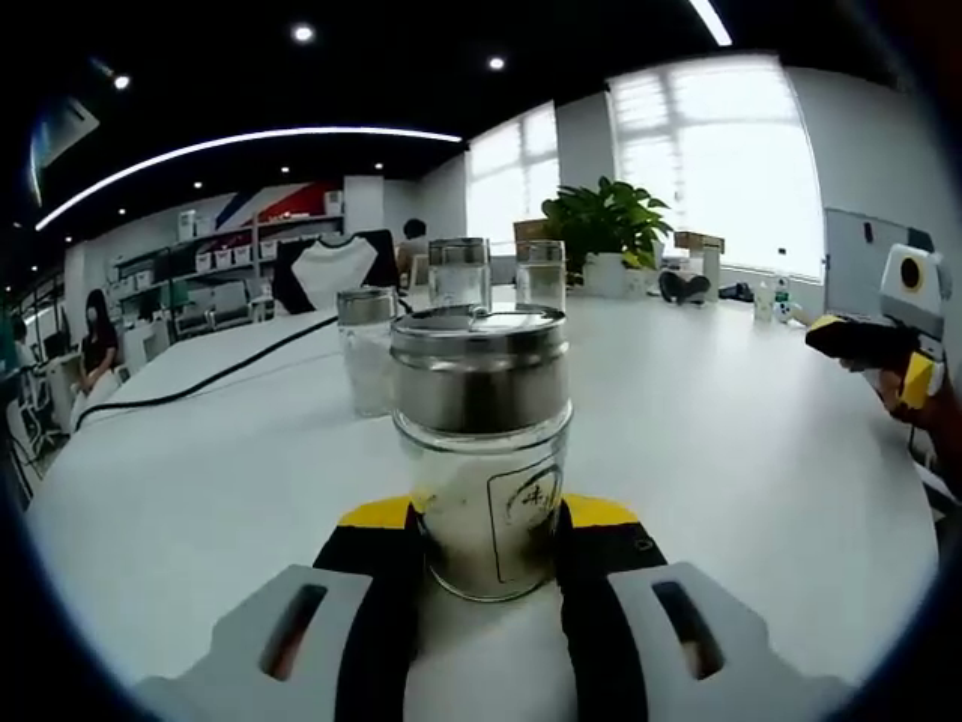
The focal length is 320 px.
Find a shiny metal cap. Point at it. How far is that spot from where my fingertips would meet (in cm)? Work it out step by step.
Where the fingertips would meet: at (484, 480), depth: about 12.4 cm
Shiny metal cap: at (478, 372), depth: about 6.7 cm
Ahead = object depth - fingertip depth = 6.7 - 12.4 = -5.7 cm
Right of the fingertips: about 0.0 cm
Down from the fingertips: about -4.8 cm
Straight-line distance = sqrt(ahead^2 + right^2 + down^2) = sqrt((-5.7)^2 + 0.0^2 + (-4.8)^2) = 7.5 cm
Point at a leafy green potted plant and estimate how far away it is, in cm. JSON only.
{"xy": [609, 226], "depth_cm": 77.4}
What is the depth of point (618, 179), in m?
2.177
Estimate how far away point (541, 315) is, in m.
0.079
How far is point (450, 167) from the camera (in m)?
4.025
